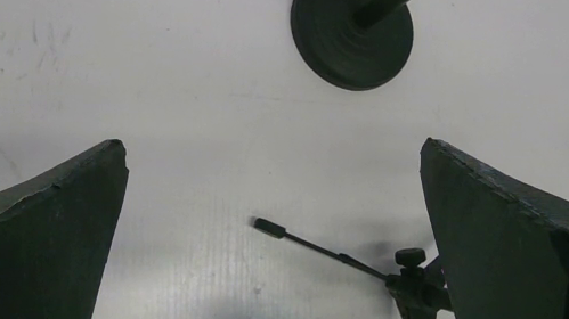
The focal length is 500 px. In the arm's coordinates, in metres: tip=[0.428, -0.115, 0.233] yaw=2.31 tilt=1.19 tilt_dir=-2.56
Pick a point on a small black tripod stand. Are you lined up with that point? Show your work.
Small black tripod stand: pixel (417, 287)
Going straight down, the gripper lands at: (168, 200)
Gap right in the image ≈ 0.165 m
Gap up in the image ≈ -0.057 m
Image right, in the arm's axes = (cos(yaw), sin(yaw)) = (cos(2.31), sin(2.31)) = (-0.674, 0.739)
Image up, in the arm's axes = (-sin(yaw), cos(yaw)) = (-0.739, -0.674)
Move = gap right × image right + gap up × image up = 0.165 × (-0.674, 0.739) + (-0.057) × (-0.739, -0.674) = (-0.069, 0.160) m
Target = tip + move = (0.428, -0.115) + (-0.069, 0.160) = (0.359, 0.045) m
Distance to move = √((-0.069)² + 0.160²) = 0.174 m
Lined up (within 0.02 m)? 0.174 ≥ 0.02, so no
